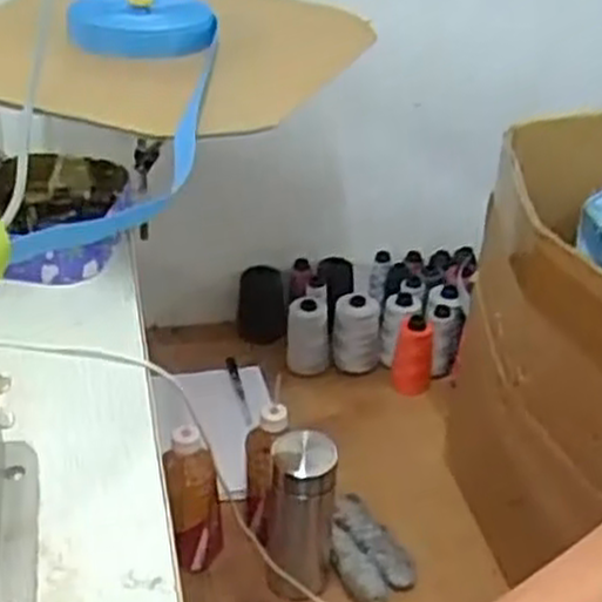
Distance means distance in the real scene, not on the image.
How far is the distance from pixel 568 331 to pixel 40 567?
1.490ft

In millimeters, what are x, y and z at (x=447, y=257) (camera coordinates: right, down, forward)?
(230, -68, 1449)

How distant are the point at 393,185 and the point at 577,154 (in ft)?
1.444

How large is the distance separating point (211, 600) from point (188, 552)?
62 mm

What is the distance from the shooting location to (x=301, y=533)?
38.48 inches

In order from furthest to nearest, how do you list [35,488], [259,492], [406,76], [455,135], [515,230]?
[455,135] → [406,76] → [259,492] → [515,230] → [35,488]

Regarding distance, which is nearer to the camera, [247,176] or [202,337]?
[247,176]

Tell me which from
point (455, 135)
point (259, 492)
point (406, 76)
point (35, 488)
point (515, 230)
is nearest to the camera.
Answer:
point (35, 488)

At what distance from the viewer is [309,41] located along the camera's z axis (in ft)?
2.909

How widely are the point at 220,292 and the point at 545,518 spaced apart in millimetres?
715

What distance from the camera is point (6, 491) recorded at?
0.596 meters

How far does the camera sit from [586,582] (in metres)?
0.451

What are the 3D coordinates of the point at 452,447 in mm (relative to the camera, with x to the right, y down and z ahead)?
(190, 184, 1151)

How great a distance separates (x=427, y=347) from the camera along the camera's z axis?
1.341 m

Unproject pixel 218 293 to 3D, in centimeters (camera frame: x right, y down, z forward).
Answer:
(-13.0, -1.1, 145.1)

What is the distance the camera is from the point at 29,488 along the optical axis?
0.610 meters

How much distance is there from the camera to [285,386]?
1370mm

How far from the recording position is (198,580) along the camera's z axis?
107.8 centimetres

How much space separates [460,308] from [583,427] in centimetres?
57.1

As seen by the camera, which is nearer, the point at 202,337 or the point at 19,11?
the point at 19,11

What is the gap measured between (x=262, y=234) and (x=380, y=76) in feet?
0.950

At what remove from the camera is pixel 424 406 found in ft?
4.449

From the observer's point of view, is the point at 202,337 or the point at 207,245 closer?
the point at 207,245
